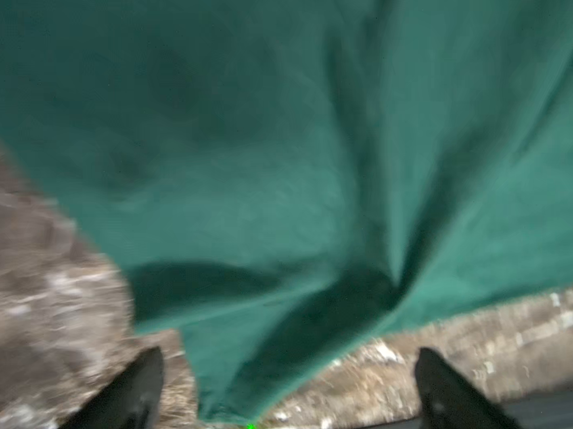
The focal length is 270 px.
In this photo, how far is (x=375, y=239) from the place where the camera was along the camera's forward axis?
171mm

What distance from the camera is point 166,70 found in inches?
5.14

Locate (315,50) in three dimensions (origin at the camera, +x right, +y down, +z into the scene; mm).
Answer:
(14, -74, 128)

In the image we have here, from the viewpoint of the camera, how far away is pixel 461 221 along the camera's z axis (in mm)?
167

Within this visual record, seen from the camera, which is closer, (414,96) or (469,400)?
(469,400)

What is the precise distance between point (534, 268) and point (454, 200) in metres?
0.08

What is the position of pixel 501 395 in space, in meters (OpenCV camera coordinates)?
(0.187, 0.147, 0.243)

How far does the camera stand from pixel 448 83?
0.442ft

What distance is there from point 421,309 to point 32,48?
268 millimetres

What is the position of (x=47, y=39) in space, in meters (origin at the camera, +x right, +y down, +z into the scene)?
(-0.112, -0.077, 0.123)

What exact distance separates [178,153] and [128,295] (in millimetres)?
104

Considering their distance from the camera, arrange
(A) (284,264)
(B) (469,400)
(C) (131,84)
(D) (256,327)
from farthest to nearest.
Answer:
(D) (256,327) → (A) (284,264) → (C) (131,84) → (B) (469,400)

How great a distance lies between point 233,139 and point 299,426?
246mm

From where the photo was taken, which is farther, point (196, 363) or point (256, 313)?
point (196, 363)

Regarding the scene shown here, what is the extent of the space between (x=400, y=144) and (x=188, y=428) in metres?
0.28

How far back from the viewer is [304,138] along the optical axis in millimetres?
145

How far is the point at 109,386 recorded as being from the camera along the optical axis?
0.07m

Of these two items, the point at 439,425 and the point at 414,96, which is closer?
the point at 439,425

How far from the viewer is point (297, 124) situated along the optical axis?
14.2 centimetres

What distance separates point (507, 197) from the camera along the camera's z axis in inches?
6.33

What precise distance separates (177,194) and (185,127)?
0.121ft

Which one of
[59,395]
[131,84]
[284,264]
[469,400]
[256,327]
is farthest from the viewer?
[59,395]

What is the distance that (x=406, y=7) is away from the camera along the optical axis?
0.12m
